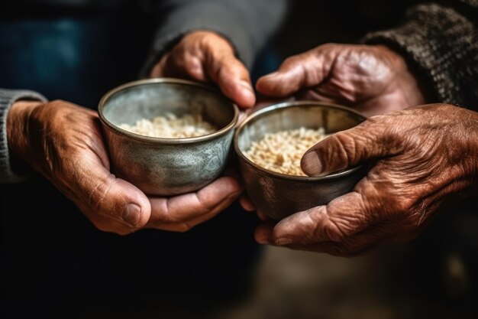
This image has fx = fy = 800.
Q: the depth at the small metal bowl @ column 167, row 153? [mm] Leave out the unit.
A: 632
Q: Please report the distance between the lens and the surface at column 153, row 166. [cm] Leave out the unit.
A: 64.0
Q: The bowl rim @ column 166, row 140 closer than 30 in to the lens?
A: Yep.
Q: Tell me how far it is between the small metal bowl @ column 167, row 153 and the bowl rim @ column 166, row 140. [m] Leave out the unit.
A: 0.013
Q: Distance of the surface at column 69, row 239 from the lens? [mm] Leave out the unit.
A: 879
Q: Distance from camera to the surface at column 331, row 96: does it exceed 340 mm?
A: Yep.
